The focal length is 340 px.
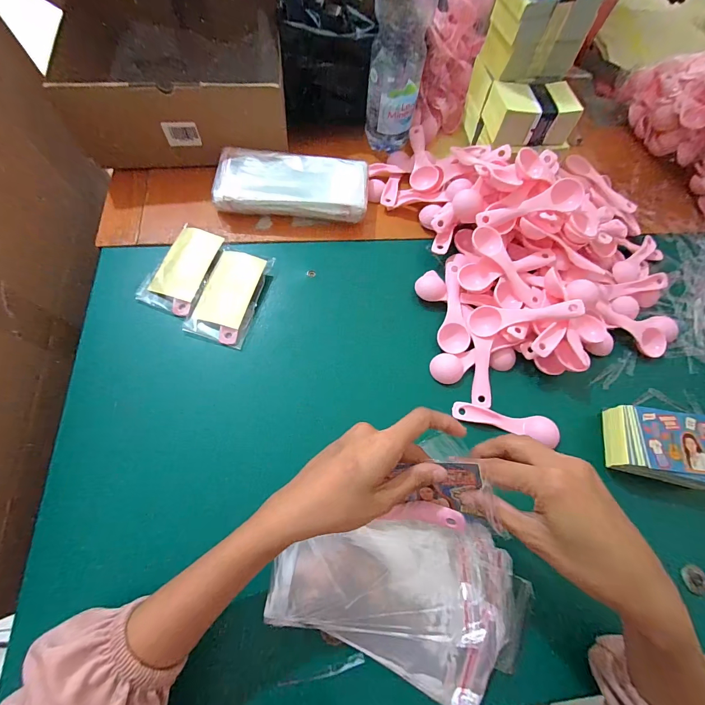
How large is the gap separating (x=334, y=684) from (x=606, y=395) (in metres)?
0.40

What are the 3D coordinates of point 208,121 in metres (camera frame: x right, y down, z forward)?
(-0.180, -0.288, 0.429)

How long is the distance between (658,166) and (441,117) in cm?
35.6

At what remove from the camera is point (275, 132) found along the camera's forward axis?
1.535ft

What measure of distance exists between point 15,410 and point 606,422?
627 mm

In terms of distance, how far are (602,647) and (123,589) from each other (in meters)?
0.40

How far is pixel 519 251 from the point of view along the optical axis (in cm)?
42.1

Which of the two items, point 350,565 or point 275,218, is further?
point 275,218

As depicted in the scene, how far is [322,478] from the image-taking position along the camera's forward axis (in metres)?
0.23

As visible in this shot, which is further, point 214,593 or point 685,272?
point 685,272

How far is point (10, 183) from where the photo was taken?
1.197 ft

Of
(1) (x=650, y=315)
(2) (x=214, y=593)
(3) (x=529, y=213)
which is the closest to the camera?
(2) (x=214, y=593)

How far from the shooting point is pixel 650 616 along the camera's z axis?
7.22 inches

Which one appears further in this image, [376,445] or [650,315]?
[650,315]

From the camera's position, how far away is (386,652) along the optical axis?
281 millimetres

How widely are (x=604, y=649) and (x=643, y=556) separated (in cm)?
14.4

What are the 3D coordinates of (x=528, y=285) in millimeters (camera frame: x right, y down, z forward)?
(208, -79, 406)

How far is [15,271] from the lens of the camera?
367 millimetres

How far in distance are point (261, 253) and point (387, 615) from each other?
0.39 m

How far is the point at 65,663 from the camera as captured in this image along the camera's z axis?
204 mm

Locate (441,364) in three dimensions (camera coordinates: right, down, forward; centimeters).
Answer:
(10.0, 1.3, 38.4)

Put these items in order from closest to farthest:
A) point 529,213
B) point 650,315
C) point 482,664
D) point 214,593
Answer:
point 214,593 < point 482,664 < point 529,213 < point 650,315

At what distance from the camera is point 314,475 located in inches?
8.98
